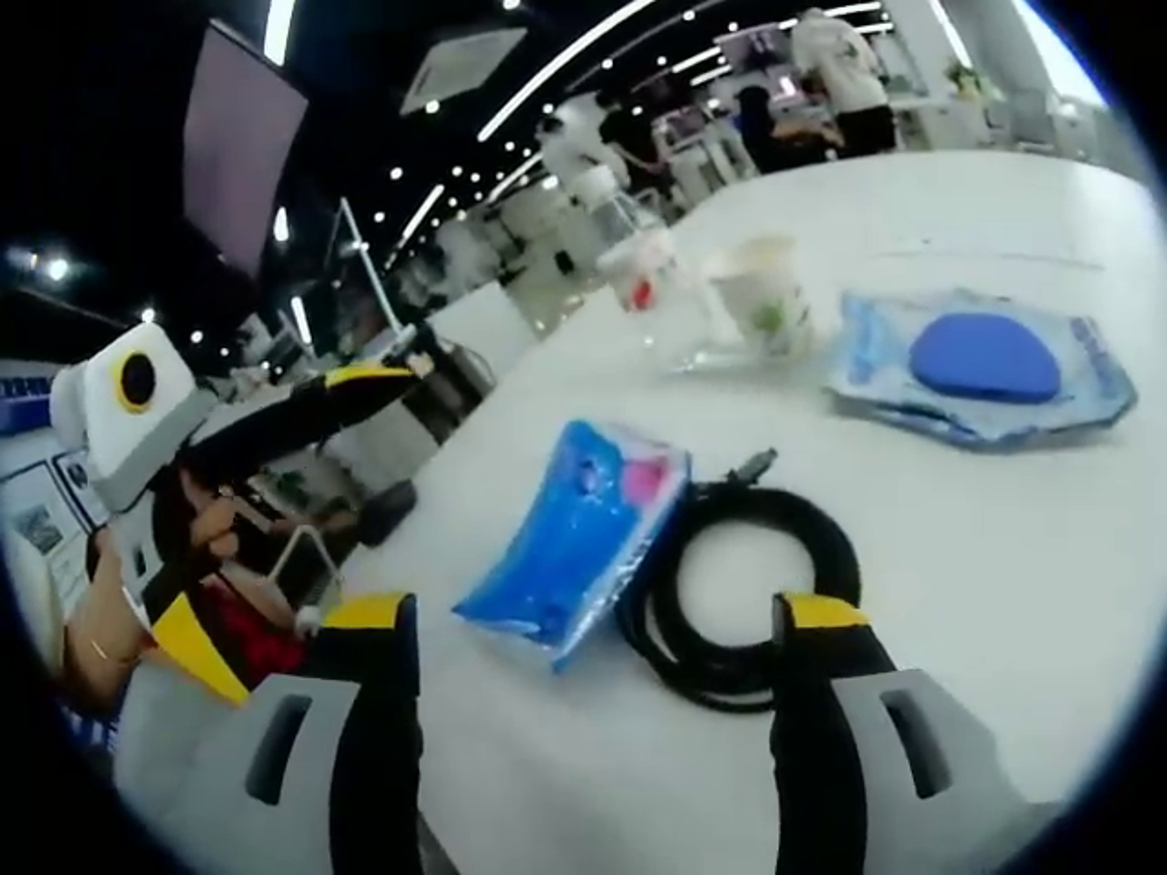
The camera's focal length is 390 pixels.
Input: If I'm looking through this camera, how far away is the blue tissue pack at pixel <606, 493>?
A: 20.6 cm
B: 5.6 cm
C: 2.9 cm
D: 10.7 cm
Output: A
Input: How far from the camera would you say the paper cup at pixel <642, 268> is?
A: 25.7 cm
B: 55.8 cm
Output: A
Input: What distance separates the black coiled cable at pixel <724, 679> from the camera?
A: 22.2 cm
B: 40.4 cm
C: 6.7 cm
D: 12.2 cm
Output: D
